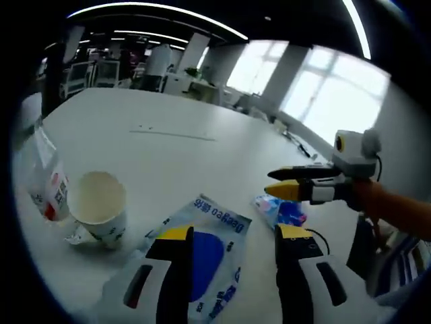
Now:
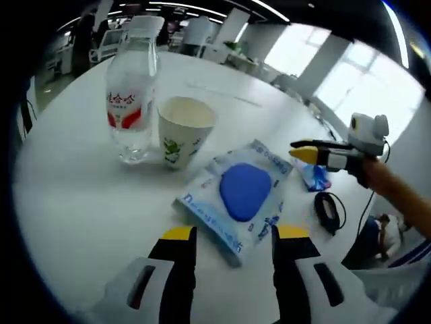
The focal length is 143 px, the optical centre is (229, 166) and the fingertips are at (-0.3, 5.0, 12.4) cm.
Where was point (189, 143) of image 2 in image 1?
[106, 234]
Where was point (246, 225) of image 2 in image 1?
[194, 305]
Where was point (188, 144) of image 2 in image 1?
[105, 235]
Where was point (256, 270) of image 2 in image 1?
out of view
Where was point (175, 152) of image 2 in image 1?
[100, 239]
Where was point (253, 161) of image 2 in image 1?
[198, 225]
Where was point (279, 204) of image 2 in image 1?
[236, 272]
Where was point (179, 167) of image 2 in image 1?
[113, 248]
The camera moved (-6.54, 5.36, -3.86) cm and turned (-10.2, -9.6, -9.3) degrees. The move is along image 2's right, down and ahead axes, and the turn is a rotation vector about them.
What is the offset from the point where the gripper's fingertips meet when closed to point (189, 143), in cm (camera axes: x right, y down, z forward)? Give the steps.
Match in image 1: (106, 234)
Lens distortion: too large to triangulate
Depth by eye ≈ 15.2 cm
Right of the camera ≈ -4.4 cm
Down from the camera ≈ -2.5 cm
From the fingertips = (right, down, depth) - fingertips = (-4.4, -2.5, 15.2) - (-0.3, 5.0, 12.4) = (-4.1, -7.5, 2.8) cm
Between the fingers? no
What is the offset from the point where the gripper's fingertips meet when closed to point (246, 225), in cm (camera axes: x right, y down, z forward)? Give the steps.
Match in image 1: (194, 305)
Lens distortion: too large to triangulate
Depth by eye ≈ 17.4 cm
Right of the camera ≈ 2.3 cm
Down from the camera ≈ 7.7 cm
From the fingertips = (right, down, depth) - fingertips = (2.3, 7.7, 17.4) - (-0.3, 5.0, 12.4) = (2.6, 2.7, 5.0) cm
Between the fingers? no
